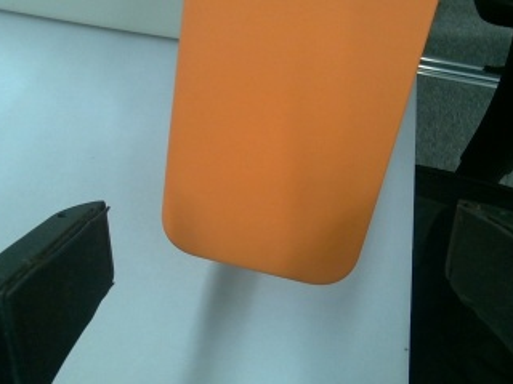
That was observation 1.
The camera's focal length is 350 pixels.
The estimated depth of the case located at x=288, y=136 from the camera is 11.4 cm.
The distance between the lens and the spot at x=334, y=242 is 12.4 cm.
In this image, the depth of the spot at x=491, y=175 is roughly 45.6 cm.
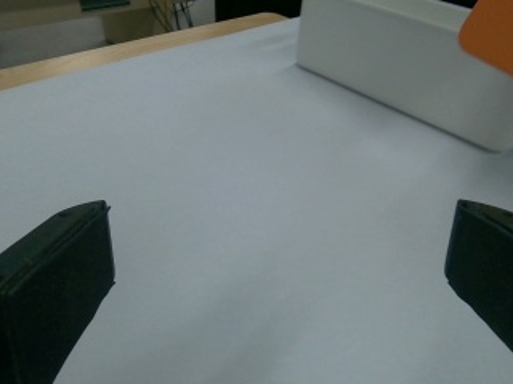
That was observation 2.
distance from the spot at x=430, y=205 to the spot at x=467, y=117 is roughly 12.5 cm
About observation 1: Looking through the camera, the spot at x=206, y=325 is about 17.1 cm away.
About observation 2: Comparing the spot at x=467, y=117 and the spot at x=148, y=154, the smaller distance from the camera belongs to the spot at x=148, y=154.
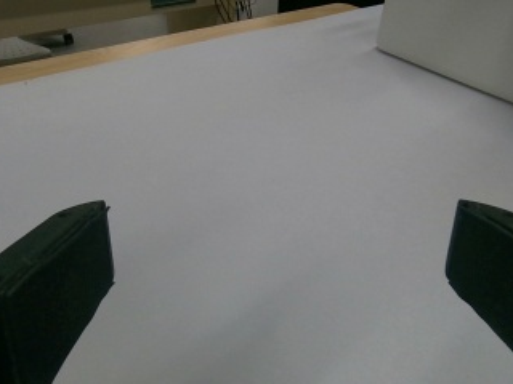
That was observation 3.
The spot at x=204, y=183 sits 23.9 cm from the camera.
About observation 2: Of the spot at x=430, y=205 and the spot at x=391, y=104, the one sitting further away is the spot at x=391, y=104.
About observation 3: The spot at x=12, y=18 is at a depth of 109.5 cm.
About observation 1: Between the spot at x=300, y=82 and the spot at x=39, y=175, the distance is 17.9 cm.
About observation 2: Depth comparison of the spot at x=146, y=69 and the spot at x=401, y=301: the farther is the spot at x=146, y=69.
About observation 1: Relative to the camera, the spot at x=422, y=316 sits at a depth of 24.3 cm.
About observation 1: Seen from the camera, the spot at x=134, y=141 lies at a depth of 22.1 cm.
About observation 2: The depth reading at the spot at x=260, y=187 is 27.1 cm.
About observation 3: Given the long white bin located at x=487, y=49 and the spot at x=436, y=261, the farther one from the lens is the long white bin located at x=487, y=49.
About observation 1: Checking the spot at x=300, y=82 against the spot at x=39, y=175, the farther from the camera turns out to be the spot at x=39, y=175.
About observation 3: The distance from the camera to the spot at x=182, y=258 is 19.1 cm.
